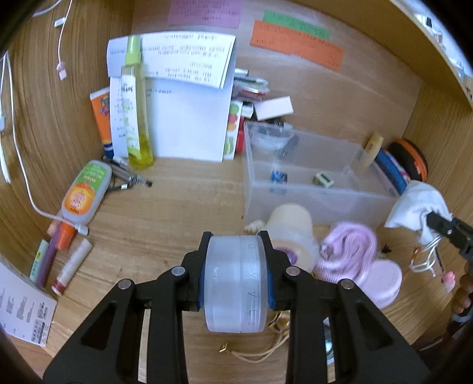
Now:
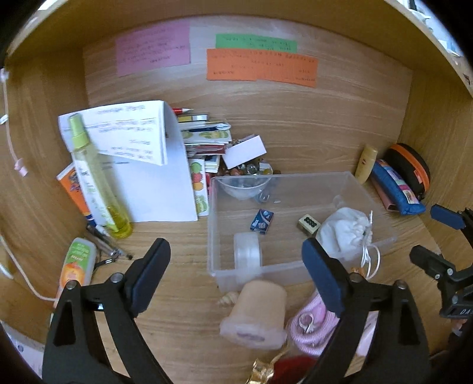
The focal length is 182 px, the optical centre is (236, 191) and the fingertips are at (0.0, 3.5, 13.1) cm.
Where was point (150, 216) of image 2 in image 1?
[174, 151]
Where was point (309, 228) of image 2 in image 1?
[324, 182]
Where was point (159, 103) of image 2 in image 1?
[232, 37]
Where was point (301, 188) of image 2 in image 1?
[318, 149]
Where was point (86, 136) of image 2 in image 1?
[140, 57]
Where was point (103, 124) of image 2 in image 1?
[165, 47]
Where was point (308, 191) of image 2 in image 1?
[323, 154]
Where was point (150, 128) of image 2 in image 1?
[217, 54]
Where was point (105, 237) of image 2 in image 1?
[123, 166]
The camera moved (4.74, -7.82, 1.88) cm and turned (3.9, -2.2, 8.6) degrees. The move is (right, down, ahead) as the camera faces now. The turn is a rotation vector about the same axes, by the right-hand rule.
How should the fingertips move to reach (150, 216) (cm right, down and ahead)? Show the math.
Match in image 1: (174, 151)
Lens distortion: too large to triangulate
Estimated depth ≈ 29.6 cm
Right of the camera ≈ -15.4 cm
Down from the camera ≈ 4.5 cm
Offset = (right, down, depth) − fingertips = (-15.4, 4.5, 29.6) − (0.0, 3.5, 13.1) = (-15.4, 1.0, 16.5) cm
Between the fingers? no
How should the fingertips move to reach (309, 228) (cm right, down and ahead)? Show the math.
Match in image 1: (324, 182)
Lens distortion: too large to triangulate
Estimated depth ≈ 27.2 cm
Right of the camera ≈ 11.6 cm
Down from the camera ≈ 6.0 cm
Offset = (right, down, depth) − fingertips = (11.6, 6.0, 27.2) − (0.0, 3.5, 13.1) = (11.6, 2.5, 14.1) cm
Between the fingers? no
